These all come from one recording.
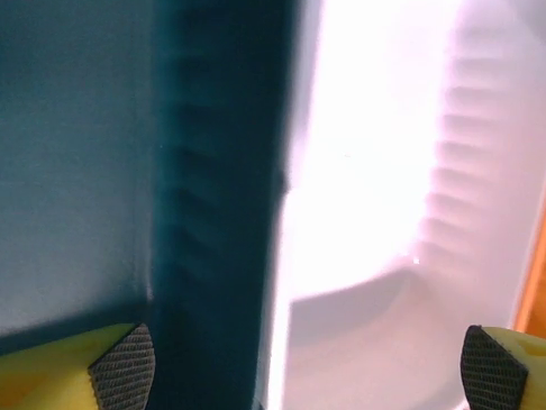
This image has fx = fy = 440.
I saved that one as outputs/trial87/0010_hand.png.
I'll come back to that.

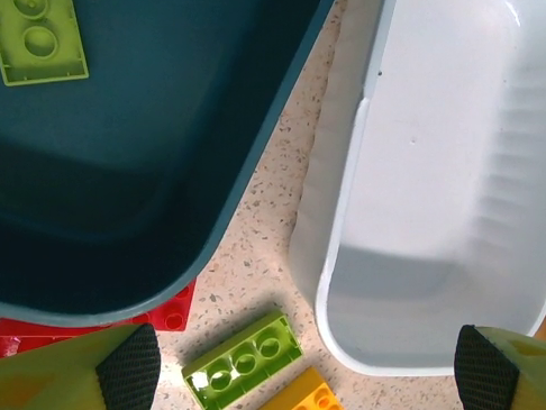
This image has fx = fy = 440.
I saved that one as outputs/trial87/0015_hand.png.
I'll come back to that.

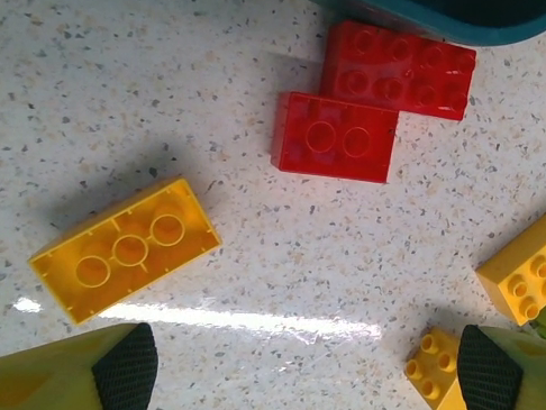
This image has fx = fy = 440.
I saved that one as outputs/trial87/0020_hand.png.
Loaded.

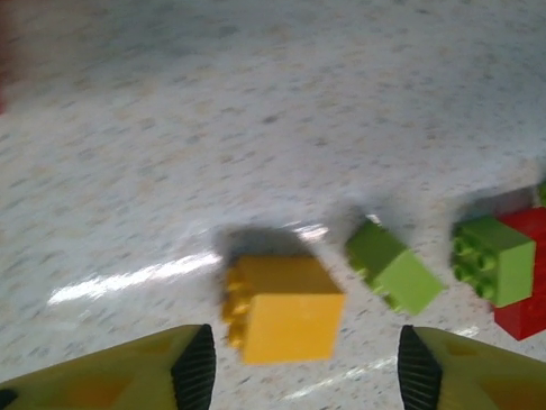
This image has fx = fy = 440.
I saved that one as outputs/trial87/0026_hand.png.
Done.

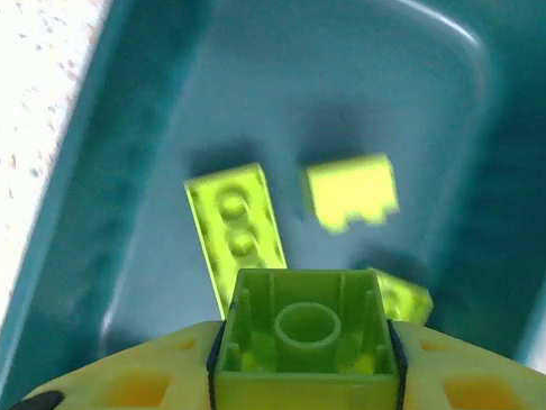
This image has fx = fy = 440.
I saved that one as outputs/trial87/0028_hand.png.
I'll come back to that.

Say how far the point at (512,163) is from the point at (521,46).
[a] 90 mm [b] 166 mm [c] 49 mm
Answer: c
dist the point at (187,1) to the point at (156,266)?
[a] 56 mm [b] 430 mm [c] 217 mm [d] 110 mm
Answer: d
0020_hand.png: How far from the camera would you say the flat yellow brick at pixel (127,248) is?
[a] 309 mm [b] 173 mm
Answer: b
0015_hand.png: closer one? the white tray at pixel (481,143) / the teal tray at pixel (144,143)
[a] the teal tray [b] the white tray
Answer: a
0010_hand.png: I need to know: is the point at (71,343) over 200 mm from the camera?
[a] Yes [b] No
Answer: b
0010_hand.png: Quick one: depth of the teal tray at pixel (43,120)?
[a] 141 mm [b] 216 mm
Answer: a
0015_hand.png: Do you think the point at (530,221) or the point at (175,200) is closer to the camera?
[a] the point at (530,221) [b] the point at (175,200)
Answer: b
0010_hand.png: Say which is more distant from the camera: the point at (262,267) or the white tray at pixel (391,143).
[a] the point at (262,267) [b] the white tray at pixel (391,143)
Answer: b
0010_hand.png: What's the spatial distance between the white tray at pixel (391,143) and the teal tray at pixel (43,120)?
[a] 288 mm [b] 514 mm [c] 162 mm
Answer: c
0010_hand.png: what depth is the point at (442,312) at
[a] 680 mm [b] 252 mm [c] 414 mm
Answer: b
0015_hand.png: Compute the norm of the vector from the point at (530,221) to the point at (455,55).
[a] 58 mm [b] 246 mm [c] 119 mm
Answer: c
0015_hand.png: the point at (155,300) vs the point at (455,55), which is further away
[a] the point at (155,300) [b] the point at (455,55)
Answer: b
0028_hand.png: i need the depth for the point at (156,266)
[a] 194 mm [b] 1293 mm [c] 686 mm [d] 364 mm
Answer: a
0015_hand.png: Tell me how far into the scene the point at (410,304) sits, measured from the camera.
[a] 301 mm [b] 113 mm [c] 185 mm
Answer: a
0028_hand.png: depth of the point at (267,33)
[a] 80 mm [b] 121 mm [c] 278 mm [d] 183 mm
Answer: d
